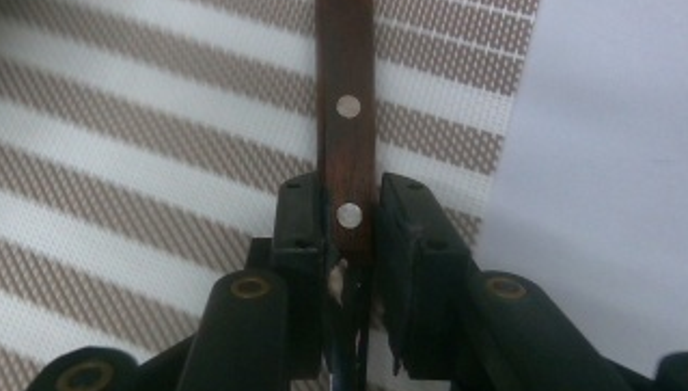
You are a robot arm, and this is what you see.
Work out whether the point at <656, 141> or the fork at pixel <344, 83> is the more distant one.
The point at <656, 141>
camera to the point at <348, 389> longer than camera to the point at <225, 223>? True or false?
False
Guess how far the point at <346, 145> is from the lens.
95 mm
